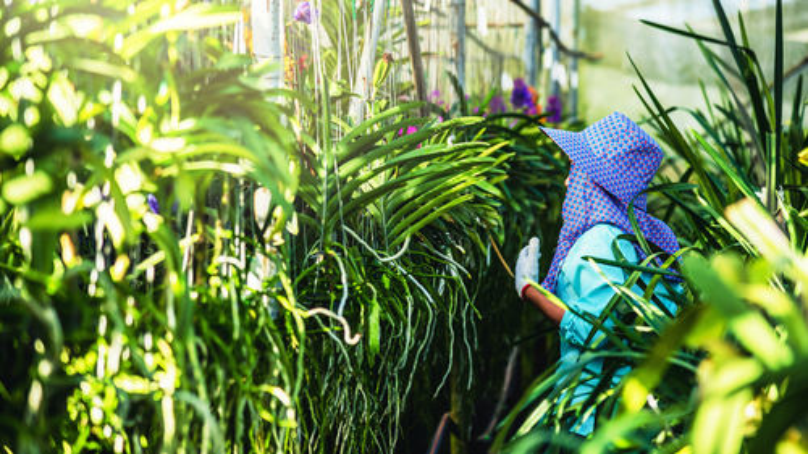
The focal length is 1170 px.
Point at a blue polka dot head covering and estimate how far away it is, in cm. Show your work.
Pixel: (608, 184)
Edge pixels: (553, 291), (619, 113)
Span in pixels = √((619 - 553)² + (291 - 113)²) = 190 px
True span ≈ 51.0 cm
Distance = focal length × true span / span in pixels = 1170 × 51.0 / 190 = 314.1 cm
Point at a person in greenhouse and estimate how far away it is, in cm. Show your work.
Pixel: (597, 233)
Edge pixels: (571, 427), (619, 113)
Span in pixels = √((619 - 571)² + (427 - 113)²) = 318 px
True span ≈ 84.6 cm
Distance = focal length × true span / span in pixels = 1170 × 84.6 / 318 = 311.3 cm
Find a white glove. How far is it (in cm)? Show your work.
Pixel: (527, 265)
Edge pixels: (519, 296), (534, 236)
Span in pixels = √((534 - 519)² + (296 - 236)²) = 62 px
True span ≈ 17.1 cm
Distance = focal length × true span / span in pixels = 1170 × 17.1 / 62 = 322.7 cm
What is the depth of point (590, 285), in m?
2.944
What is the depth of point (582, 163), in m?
3.146
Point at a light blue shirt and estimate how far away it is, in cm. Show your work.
Pixel: (593, 302)
Edge pixels: (576, 432), (605, 223)
Span in pixels = √((605 - 576)² + (432 - 223)²) = 211 px
True span ≈ 53.2 cm
Distance = focal length × true span / span in pixels = 1170 × 53.2 / 211 = 295.0 cm
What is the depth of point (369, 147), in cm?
270.4
